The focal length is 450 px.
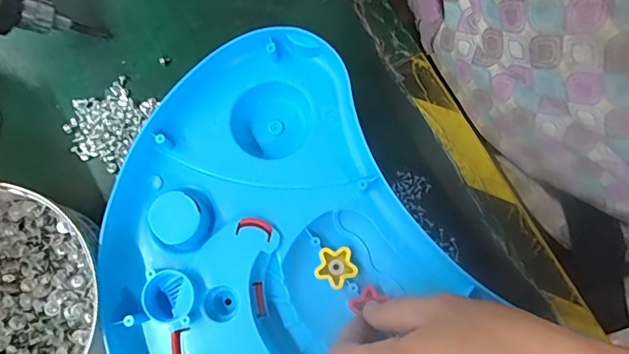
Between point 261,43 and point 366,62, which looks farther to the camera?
point 366,62

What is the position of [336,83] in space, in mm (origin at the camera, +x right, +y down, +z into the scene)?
(15, -62, 298)

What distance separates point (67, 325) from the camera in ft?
0.94

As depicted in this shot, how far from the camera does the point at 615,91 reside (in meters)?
0.19

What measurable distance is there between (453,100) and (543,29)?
0.13 m

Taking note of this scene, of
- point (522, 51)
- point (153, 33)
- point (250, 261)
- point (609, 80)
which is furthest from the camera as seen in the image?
point (153, 33)

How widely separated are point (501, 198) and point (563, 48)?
14.3 cm

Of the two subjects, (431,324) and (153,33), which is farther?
(153,33)

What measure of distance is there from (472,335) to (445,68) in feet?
0.65

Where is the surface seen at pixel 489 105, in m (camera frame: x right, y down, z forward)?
(0.114, -0.046, 0.292)

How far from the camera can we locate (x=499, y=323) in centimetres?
19.5

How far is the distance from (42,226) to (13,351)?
7.9 centimetres

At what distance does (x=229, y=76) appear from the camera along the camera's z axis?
299 mm

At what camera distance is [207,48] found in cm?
35.1

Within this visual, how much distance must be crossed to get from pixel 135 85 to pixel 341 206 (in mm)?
185

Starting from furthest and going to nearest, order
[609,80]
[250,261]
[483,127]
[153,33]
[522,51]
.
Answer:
1. [153,33]
2. [483,127]
3. [250,261]
4. [522,51]
5. [609,80]

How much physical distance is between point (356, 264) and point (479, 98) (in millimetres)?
136

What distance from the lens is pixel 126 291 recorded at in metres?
0.28

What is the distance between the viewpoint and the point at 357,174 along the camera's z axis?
288mm

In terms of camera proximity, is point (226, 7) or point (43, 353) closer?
point (43, 353)

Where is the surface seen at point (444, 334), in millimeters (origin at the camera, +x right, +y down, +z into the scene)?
(58, 71, 200)

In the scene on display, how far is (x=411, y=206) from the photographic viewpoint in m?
0.32

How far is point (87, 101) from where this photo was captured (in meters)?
0.33
